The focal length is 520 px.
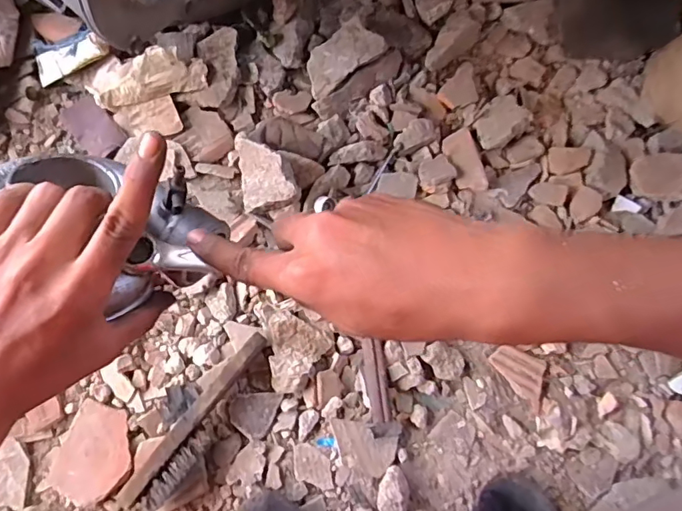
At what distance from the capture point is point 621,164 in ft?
2.291

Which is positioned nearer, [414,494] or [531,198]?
[414,494]

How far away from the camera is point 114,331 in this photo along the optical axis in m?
0.274

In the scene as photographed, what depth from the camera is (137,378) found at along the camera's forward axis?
61.7 centimetres

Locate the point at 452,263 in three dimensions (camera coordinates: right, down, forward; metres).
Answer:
(0.048, 0.003, 0.231)

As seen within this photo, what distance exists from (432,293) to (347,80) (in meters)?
0.534

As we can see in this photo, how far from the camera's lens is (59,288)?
0.744ft

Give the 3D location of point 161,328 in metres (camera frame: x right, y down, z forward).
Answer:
(-0.229, 0.092, 0.637)

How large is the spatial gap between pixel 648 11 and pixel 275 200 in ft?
1.827

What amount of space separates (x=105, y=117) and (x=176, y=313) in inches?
11.26

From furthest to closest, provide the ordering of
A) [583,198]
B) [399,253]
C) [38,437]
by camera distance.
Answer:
[583,198]
[38,437]
[399,253]

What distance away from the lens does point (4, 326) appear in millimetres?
223

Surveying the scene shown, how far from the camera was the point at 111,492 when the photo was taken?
58.2 cm

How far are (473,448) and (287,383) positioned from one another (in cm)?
23.4

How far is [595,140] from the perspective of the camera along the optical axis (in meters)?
0.709

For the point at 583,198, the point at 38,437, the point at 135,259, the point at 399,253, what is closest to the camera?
the point at 399,253

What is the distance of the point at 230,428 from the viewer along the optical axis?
2.001 feet

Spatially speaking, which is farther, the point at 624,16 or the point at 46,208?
the point at 624,16

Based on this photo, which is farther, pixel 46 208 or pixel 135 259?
pixel 135 259

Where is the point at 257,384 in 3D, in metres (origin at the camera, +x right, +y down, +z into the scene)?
(-0.104, 0.158, 0.628)

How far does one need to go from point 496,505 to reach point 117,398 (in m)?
0.455

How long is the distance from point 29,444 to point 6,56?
519mm

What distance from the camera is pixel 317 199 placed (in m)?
0.663
